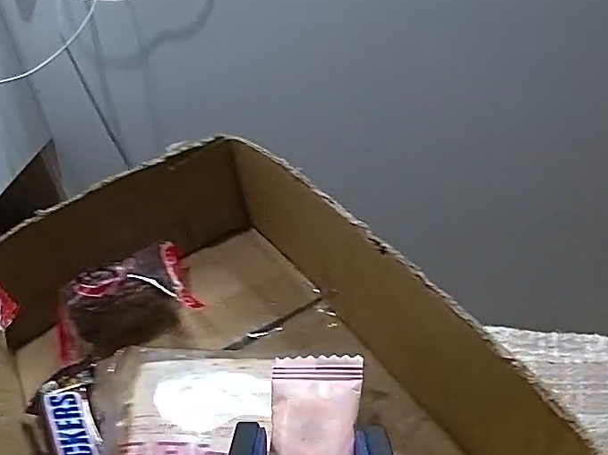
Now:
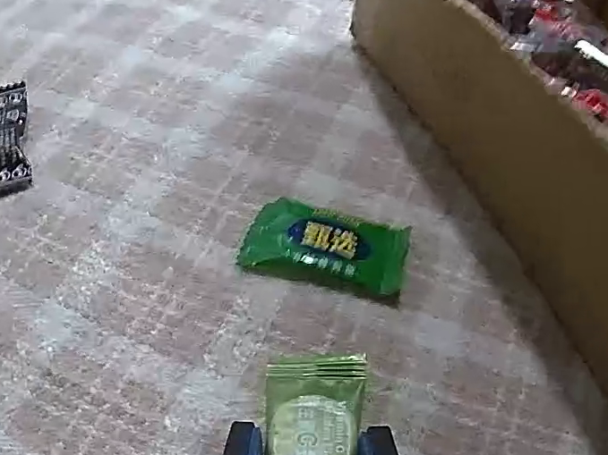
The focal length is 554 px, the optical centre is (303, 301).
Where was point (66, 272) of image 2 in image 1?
out of view
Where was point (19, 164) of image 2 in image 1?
out of view
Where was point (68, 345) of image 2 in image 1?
out of view
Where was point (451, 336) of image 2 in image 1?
out of view
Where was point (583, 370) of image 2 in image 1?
out of view
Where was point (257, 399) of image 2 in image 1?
out of view
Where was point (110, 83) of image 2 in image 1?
out of view
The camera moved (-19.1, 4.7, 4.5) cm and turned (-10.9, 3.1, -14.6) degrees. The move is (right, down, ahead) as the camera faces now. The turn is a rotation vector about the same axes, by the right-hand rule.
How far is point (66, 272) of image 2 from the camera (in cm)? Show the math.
In image 1: out of view, so can't triangulate
Depth by eye ~ 14.9 cm
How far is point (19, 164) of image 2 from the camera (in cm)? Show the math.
In image 1: out of view, so can't triangulate
Depth by eye ~ 16.6 cm
